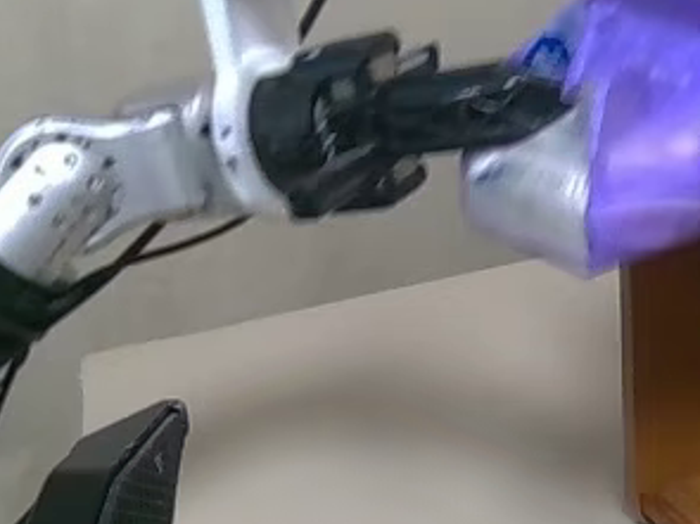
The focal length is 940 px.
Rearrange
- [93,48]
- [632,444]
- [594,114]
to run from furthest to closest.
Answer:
[93,48] > [632,444] > [594,114]

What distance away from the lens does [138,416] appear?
10.4cm

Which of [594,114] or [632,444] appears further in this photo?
[632,444]

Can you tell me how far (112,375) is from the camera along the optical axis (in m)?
0.648

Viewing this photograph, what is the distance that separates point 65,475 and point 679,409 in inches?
13.53

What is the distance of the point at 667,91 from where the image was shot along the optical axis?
0.286 m

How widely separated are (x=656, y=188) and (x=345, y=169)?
11.3 cm

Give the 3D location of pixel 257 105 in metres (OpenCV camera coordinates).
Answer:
(-0.033, -0.056, 0.351)

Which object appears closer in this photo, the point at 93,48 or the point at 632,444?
the point at 632,444

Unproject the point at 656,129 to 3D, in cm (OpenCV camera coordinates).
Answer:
(9.3, -4.0, 28.6)

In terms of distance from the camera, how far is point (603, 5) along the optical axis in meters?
0.309

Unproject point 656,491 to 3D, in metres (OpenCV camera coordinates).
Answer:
(0.135, 0.101, 0.395)

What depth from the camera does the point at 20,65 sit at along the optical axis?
34.65 inches

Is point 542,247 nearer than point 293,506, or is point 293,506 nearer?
point 542,247

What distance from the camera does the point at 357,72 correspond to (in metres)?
0.337

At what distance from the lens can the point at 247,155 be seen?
1.161ft

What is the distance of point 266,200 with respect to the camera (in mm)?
363

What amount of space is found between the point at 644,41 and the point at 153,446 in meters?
0.245

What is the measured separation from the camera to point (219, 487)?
1.599 feet

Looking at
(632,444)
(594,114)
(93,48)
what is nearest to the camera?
(594,114)

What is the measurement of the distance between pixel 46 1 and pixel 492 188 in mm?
659

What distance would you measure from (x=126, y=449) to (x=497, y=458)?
16.01 inches

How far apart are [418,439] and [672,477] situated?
0.152 metres
